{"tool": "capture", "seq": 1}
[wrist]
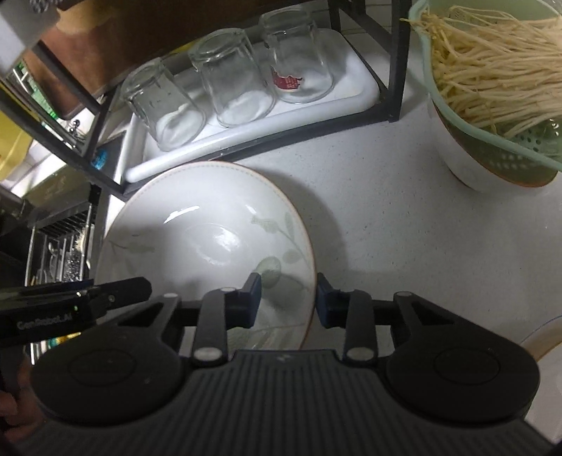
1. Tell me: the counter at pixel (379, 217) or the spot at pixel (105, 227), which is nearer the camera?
the counter at pixel (379, 217)
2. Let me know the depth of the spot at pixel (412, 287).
0.162 m
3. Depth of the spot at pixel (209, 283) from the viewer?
0.194 m
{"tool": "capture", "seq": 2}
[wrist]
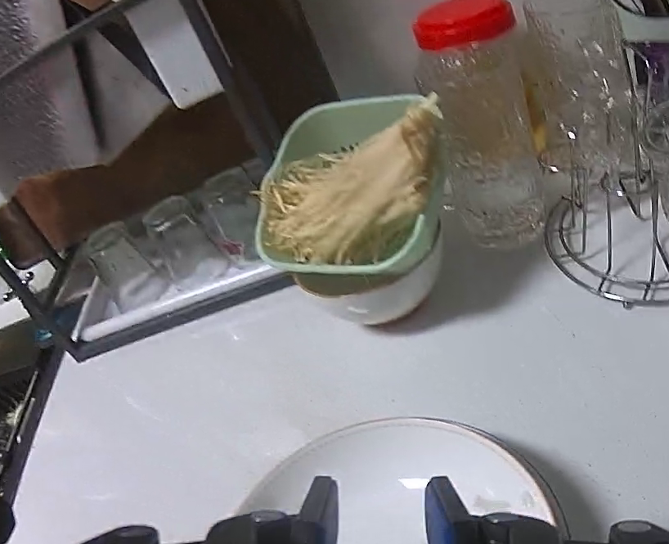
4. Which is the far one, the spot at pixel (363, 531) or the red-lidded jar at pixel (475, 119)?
the red-lidded jar at pixel (475, 119)
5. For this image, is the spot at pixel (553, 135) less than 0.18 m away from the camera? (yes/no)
no
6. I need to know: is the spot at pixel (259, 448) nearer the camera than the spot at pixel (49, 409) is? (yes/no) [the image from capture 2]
yes
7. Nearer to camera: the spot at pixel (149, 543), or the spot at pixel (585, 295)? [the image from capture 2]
the spot at pixel (149, 543)
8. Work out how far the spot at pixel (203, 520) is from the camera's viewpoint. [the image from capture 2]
0.396 m
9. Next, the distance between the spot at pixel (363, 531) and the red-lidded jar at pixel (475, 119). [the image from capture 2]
0.296 m
